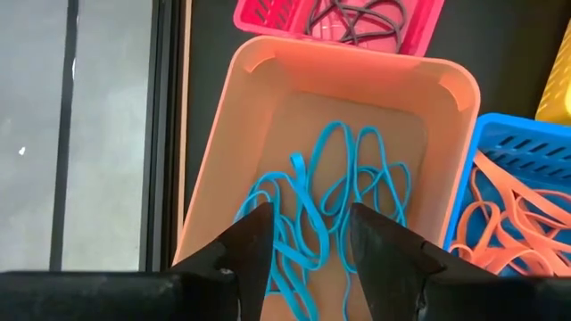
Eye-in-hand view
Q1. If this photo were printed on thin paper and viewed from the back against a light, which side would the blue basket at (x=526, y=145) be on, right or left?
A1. left

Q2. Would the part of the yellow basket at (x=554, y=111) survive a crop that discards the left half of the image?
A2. yes

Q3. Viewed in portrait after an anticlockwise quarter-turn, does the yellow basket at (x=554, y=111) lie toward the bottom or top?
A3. top

